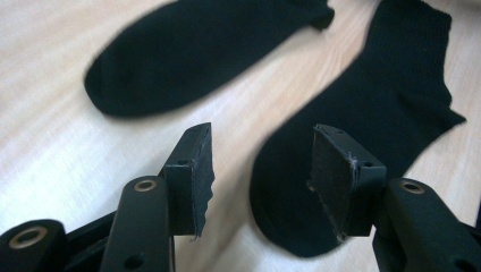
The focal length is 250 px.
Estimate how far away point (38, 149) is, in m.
0.126
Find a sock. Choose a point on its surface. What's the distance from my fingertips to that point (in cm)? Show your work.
Where the fingertips would meet: pixel (261, 152), depth: about 11.4 cm
Sock: pixel (385, 102), depth: about 18.3 cm
Ahead = object depth - fingertip depth = 18.3 - 11.4 = 6.9 cm
Right of the fingertips: about 9.8 cm
Down from the fingertips: about -3.3 cm
Total distance = sqrt(ahead^2 + right^2 + down^2) = sqrt(6.9^2 + 9.8^2 + (-3.3)^2) = 12.4 cm
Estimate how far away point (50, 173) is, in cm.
12.2
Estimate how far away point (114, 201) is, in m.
0.123
